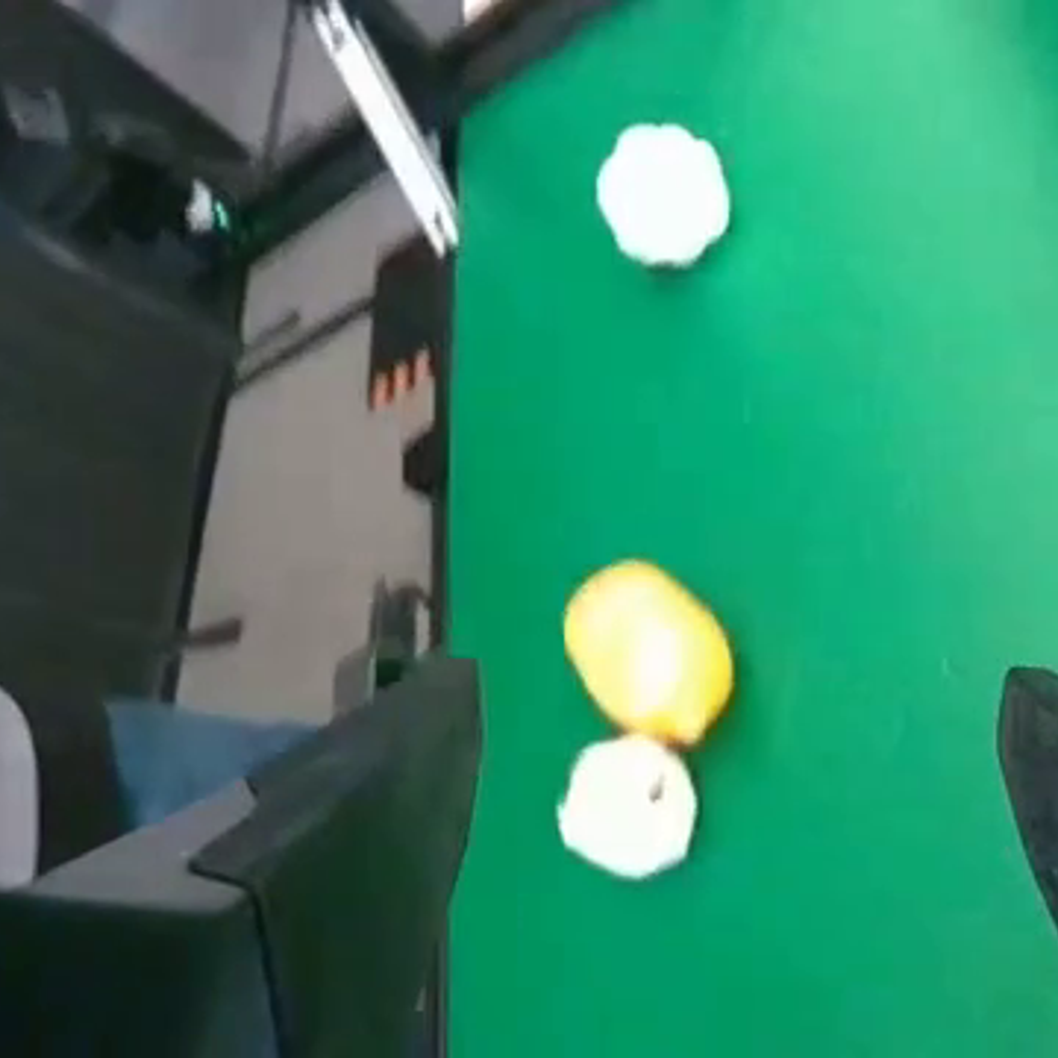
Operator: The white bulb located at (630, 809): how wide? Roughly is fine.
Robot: In reality, the white bulb located at (630, 809) is 5 centimetres wide.
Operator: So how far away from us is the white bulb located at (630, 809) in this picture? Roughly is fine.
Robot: Relative to the camera, the white bulb located at (630, 809) sits at a depth of 33 centimetres.
